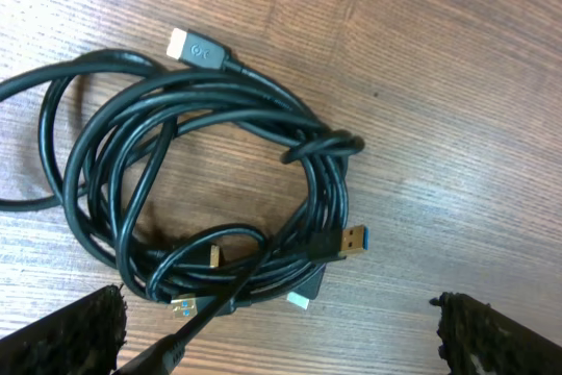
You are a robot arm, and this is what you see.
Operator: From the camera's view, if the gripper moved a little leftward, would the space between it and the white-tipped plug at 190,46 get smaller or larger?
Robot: smaller
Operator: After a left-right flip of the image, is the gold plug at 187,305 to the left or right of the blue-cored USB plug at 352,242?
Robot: right
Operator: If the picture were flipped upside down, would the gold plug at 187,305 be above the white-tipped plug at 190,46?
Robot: yes
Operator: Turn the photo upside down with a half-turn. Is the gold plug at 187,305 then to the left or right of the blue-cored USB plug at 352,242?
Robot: right
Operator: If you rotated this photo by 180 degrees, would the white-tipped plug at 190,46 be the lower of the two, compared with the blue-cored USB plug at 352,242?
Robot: yes
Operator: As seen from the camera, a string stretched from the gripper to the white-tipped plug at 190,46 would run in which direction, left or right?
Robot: left
